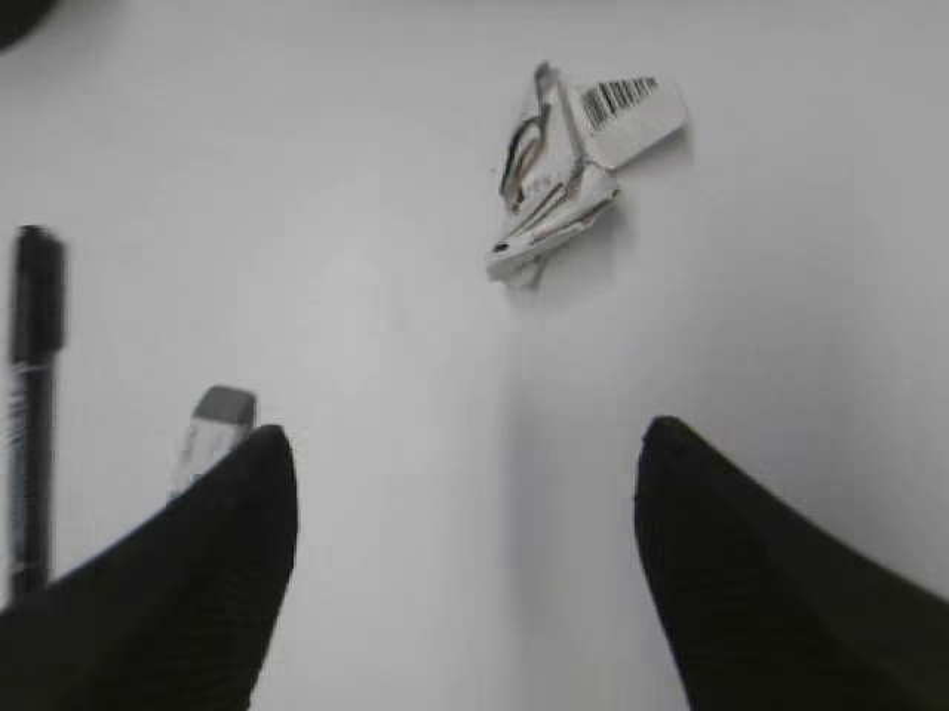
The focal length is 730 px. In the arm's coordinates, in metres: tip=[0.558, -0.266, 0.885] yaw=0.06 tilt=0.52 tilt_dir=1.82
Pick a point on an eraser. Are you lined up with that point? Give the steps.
Eraser: pixel (212, 430)
Where the gripper would land: (498, 439)
Error right in the image ≈ -0.086 m
Error up in the image ≈ 0.003 m
Image right, in the arm's axes = (cos(yaw), sin(yaw)) = (cos(0.06), sin(0.06)) = (0.998, 0.060)
Image up, in the arm's axes = (-sin(yaw), cos(yaw)) = (-0.060, 0.998)
Move = error right × image right + error up × image up = -0.086 × (0.998, 0.060) + 0.003 × (-0.060, 0.998) = (-0.086, -0.002) m
New position = tip + move = (0.558, -0.266) + (-0.086, -0.002) = (0.472, -0.268) m
Distance to move = √((-0.086)² + (-0.002)²) = 0.086 m
Lined up (within 0.02 m)? 0.086 ≥ 0.02, so no
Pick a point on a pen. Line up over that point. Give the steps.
Pen: pixel (30, 400)
Where the gripper would land: (498, 439)
Error right in the image ≈ -0.144 m
Error up in the image ≈ 0.012 m
Image right, in the arm's axes = (cos(yaw), sin(yaw)) = (cos(0.06), sin(0.06)) = (0.998, 0.060)
Image up, in the arm's axes = (-sin(yaw), cos(yaw)) = (-0.060, 0.998)
Move = error right × image right + error up × image up = -0.144 × (0.998, 0.060) + 0.012 × (-0.060, 0.998) = (-0.144, 0.003) m
New position = tip + move = (0.558, -0.266) + (-0.144, 0.003) = (0.414, -0.263) m
Distance to move = √((-0.144)² + 0.003²) = 0.144 m
Lined up before the move (within 0.02 m)? 0.144 ≥ 0.02, so no
